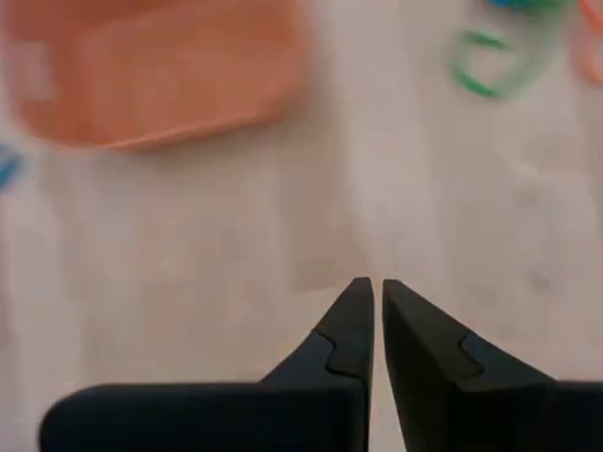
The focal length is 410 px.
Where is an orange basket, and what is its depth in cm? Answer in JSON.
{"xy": [142, 73], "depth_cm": 26.1}
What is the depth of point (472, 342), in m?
0.072
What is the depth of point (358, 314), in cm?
8.4
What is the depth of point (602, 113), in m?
0.243
